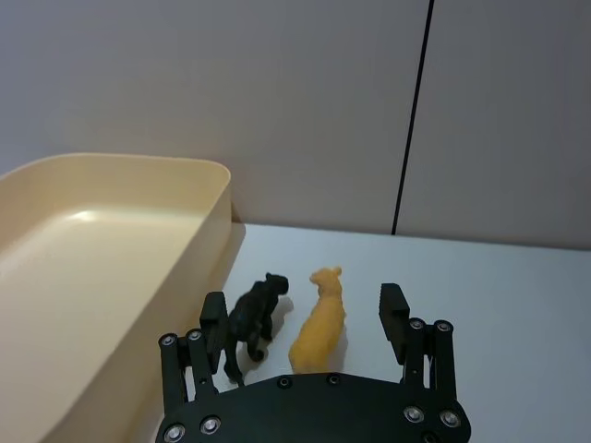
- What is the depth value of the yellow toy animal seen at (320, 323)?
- It's roughly 263 millimeters from the lens.
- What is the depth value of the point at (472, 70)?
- It's roughly 357 millimeters from the lens.
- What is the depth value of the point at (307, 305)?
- It's roughly 359 millimeters from the lens.
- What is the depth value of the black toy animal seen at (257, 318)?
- It's roughly 293 millimeters from the lens.
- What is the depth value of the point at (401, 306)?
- It's roughly 164 millimeters from the lens.
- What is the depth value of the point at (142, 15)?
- It's roughly 360 millimeters from the lens.
